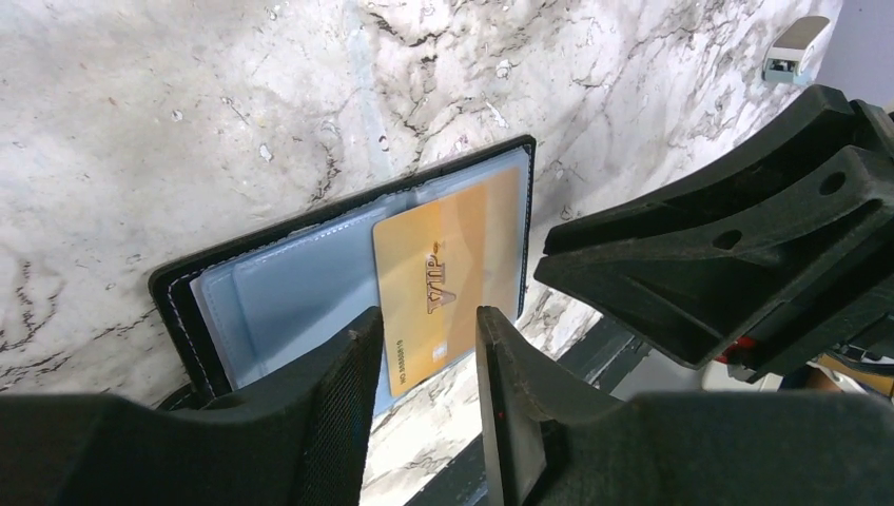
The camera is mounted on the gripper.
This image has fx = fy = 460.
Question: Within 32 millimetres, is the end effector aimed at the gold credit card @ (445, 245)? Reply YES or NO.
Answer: YES

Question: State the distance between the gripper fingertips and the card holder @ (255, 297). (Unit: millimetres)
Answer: 53

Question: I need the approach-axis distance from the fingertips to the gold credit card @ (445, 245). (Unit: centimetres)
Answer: 4

